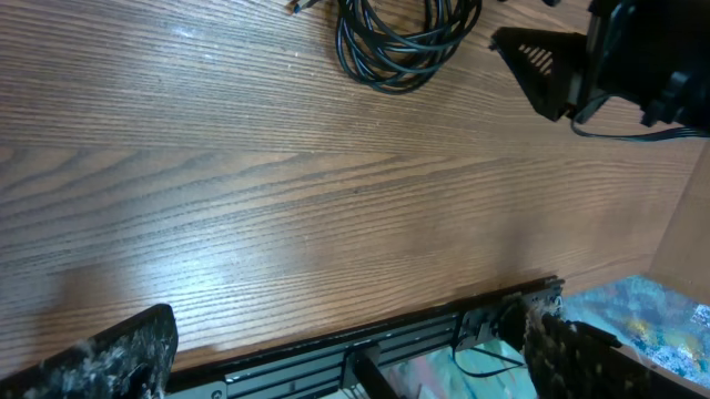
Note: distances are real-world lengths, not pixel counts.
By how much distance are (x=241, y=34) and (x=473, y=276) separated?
411 millimetres

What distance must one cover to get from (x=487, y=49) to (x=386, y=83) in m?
0.132

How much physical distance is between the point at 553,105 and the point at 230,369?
0.353 m

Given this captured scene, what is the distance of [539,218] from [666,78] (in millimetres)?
379

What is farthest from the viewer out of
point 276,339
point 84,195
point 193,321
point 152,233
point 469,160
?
point 469,160

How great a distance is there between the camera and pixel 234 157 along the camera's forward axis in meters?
0.284

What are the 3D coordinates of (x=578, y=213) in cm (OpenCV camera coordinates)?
(36.2, 2.1, 58.3)

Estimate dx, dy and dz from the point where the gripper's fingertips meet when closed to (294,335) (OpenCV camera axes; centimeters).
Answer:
(-6.4, 10.8, 28.3)

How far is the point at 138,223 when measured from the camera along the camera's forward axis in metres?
0.266

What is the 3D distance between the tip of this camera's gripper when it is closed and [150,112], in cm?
22.6

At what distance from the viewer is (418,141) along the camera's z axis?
369 millimetres

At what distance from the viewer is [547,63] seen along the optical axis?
267 mm

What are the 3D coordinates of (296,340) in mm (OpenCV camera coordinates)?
(-63, 149, 382)

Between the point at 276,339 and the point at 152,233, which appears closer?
the point at 152,233

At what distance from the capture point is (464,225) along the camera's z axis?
451 mm

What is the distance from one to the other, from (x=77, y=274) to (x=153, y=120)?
0.126 metres

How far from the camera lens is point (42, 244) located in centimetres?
24.1

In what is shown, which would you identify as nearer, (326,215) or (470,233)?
(326,215)

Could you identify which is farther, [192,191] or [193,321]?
[193,321]

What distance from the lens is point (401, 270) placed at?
0.424m

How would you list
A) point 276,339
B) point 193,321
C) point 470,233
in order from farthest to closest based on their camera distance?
point 470,233 > point 276,339 > point 193,321

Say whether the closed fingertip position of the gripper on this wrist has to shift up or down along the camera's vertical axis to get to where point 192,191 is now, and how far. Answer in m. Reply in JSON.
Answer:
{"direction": "up", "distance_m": 0.041}

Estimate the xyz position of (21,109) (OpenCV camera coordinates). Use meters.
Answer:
(-0.200, -0.055, 0.213)

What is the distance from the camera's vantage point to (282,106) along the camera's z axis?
28.9 centimetres

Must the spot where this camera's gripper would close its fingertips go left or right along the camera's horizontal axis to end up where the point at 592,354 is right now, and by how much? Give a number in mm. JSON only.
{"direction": "right", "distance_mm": 48}

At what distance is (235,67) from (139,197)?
0.118 m

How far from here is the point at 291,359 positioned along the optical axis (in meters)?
0.364
